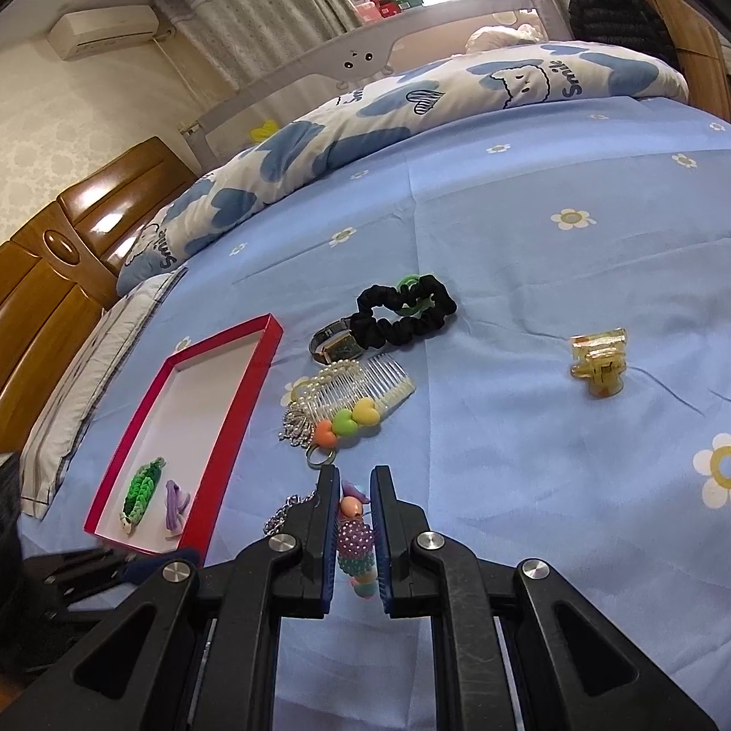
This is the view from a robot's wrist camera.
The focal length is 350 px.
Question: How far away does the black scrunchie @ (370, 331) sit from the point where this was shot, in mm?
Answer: 286 mm

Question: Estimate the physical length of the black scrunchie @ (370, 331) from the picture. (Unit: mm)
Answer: 90 mm

